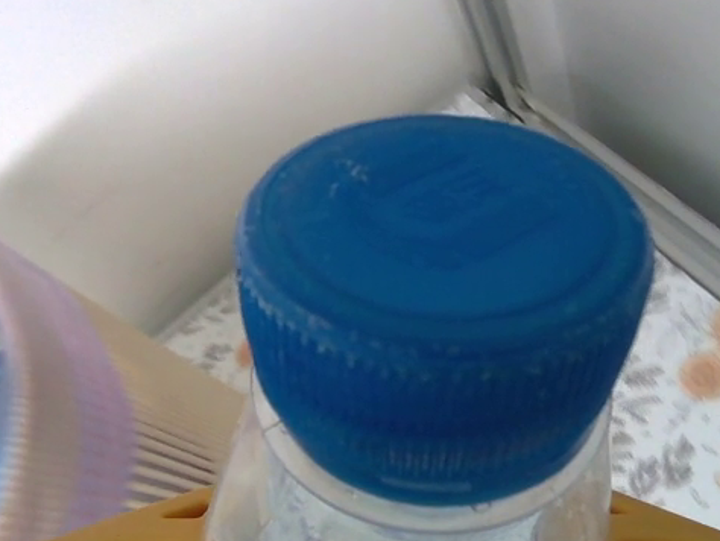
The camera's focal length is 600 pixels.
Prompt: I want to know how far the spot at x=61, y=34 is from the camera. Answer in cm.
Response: 41.8

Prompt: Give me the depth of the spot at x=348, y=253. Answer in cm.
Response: 6.1

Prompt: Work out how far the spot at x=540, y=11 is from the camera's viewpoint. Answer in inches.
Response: 21.3

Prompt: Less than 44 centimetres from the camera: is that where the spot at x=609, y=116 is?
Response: nope

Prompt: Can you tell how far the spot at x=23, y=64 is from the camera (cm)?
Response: 42.0

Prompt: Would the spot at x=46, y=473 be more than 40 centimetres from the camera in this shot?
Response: nope

